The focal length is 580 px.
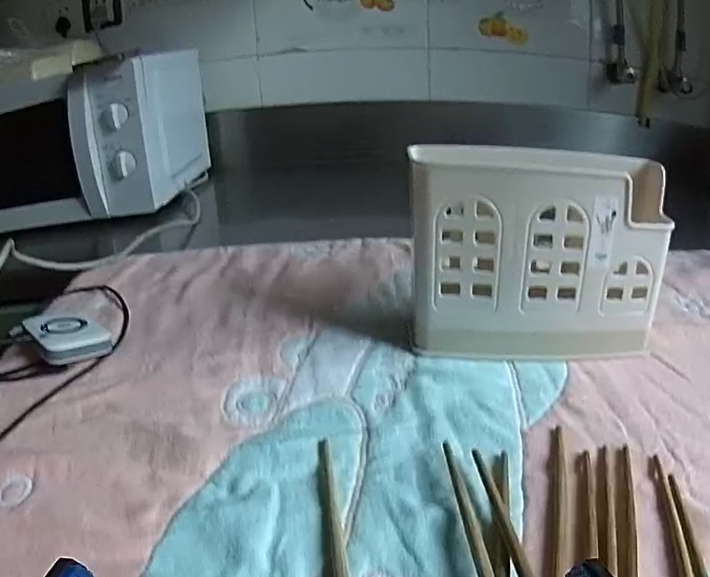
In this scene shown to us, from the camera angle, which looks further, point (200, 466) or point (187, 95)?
point (187, 95)

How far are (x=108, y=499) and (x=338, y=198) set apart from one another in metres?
0.659

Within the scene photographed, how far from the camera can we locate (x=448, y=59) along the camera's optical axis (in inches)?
42.50

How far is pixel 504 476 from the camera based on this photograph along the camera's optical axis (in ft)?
0.979

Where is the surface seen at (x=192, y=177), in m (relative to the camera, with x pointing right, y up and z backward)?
(-0.284, 0.205, -0.994)

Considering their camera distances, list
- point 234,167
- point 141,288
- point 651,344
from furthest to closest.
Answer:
point 234,167, point 141,288, point 651,344

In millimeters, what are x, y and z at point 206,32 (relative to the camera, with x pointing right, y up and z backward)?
(-285, 529, -1059)

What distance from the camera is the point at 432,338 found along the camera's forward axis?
41.8 centimetres

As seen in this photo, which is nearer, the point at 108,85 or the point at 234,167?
the point at 108,85

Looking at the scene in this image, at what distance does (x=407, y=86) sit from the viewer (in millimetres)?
1106

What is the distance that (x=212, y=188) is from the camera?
1000 mm

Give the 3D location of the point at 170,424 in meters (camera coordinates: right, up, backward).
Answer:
(-0.120, -0.085, -0.352)

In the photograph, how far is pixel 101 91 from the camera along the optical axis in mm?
752

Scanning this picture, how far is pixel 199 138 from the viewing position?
1029 millimetres

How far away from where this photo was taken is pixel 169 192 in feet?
2.910

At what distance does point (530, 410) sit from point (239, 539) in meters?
0.203

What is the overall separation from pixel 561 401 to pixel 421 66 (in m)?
0.889

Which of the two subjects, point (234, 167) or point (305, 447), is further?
point (234, 167)

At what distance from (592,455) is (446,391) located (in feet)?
0.354

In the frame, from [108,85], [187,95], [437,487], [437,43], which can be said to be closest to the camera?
[437,487]

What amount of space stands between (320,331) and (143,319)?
0.167 m

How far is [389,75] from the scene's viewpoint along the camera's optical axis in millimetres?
1097

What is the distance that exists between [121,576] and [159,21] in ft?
3.612
